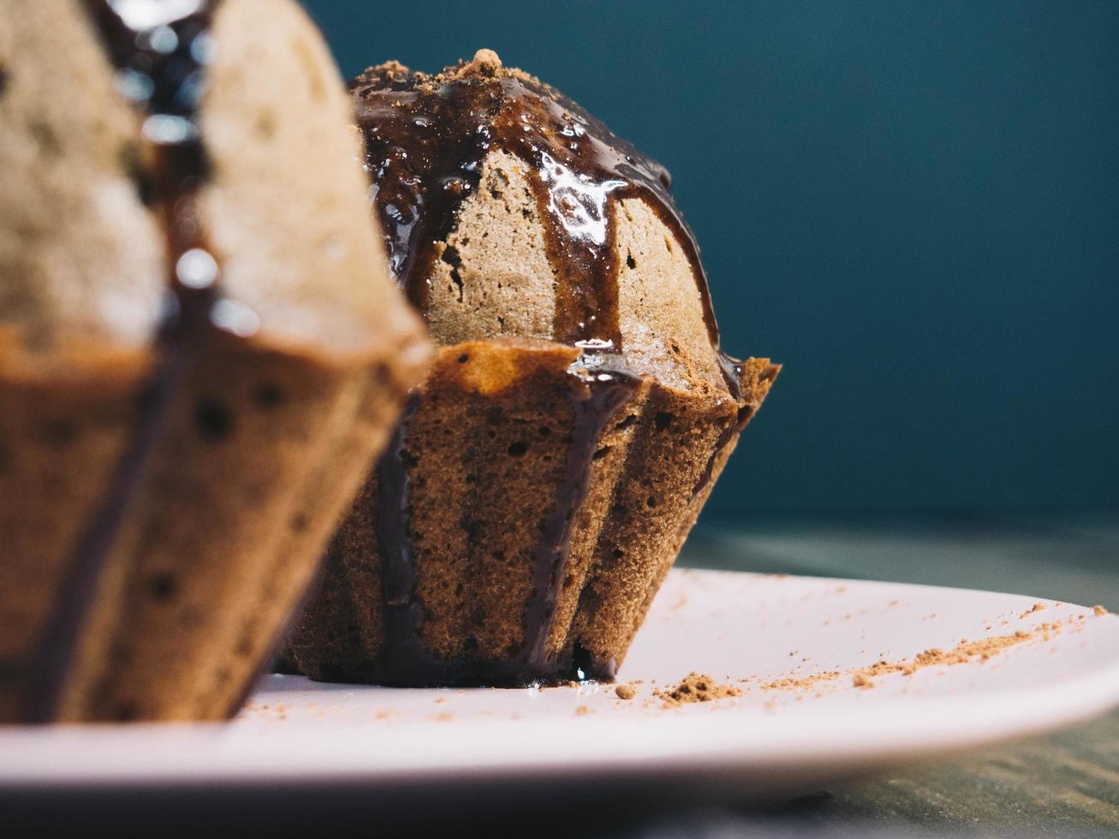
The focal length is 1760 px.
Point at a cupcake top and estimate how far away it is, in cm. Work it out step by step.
Pixel: (534, 221)
Edges: (353, 86), (739, 378)
Apparent size = sqrt((739 - 353)**2 + (378 - 86)**2) = 484 px
Real size ~ 5.5 cm
Depth = focal length * real size / apparent size = 1760 * 5.5 / 484 = 20.0 cm
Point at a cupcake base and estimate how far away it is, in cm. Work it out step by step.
Pixel: (517, 521)
Edges: (306, 672), (762, 360)
Apparent size = sqrt((762 - 306)**2 + (672 - 360)**2) = 553 px
Real size ~ 6.4 cm
Depth = focal length * real size / apparent size = 1760 * 6.4 / 553 = 20.4 cm
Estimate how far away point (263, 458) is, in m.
0.136
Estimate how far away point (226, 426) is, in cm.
13.3
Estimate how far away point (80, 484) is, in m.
0.132
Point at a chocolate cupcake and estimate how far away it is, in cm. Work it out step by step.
Pixel: (527, 395)
Edges: (500, 681), (550, 91)
Apparent size = sqrt((550 - 500)**2 + (681 - 91)**2) = 592 px
Real size ~ 6.8 cm
Depth = focal length * real size / apparent size = 1760 * 6.8 / 592 = 20.2 cm
